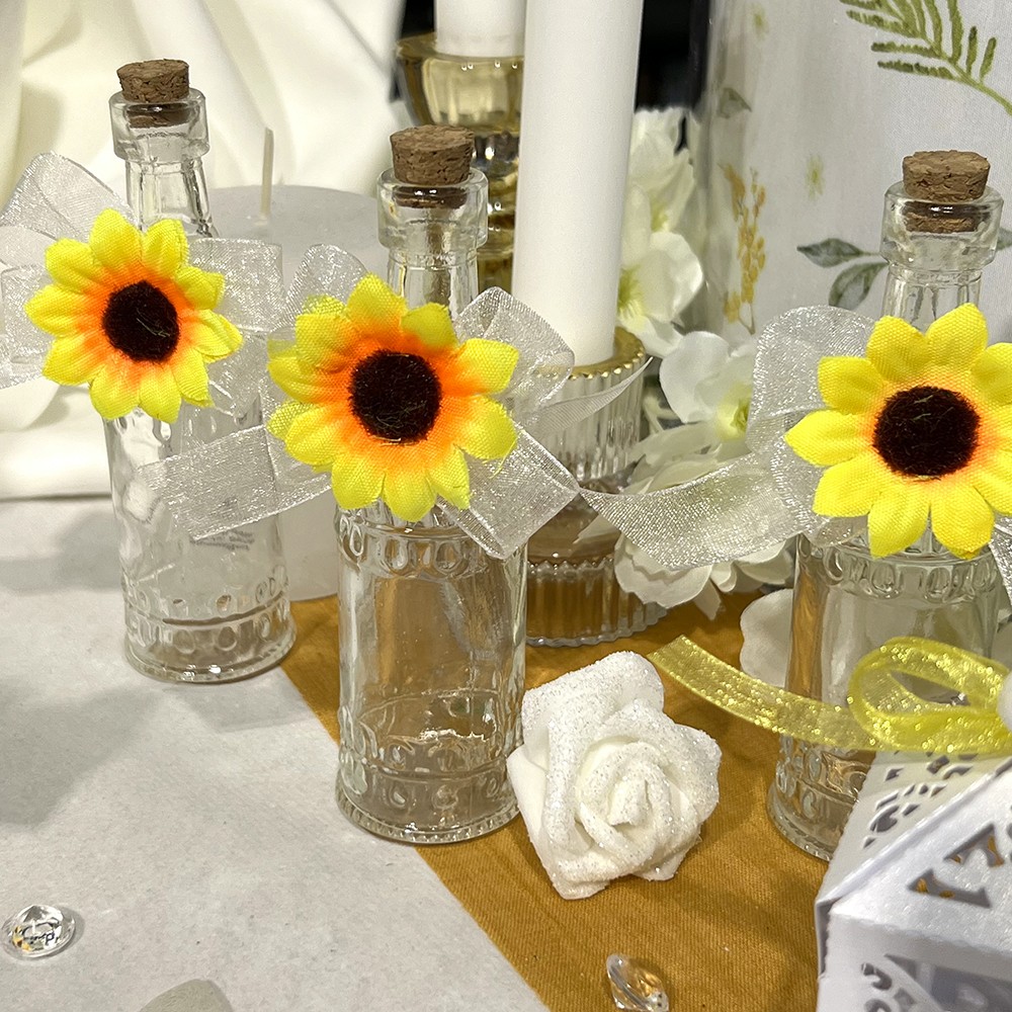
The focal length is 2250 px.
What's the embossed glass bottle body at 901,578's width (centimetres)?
3.5 cm
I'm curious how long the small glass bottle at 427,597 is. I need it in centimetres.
13.1 cm
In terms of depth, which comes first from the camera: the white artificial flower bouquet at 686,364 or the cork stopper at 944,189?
The cork stopper
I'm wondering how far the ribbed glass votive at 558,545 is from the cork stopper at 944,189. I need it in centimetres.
13.5 cm
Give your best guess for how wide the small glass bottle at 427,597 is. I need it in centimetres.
3.3 cm
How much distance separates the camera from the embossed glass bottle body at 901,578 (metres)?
0.392 m
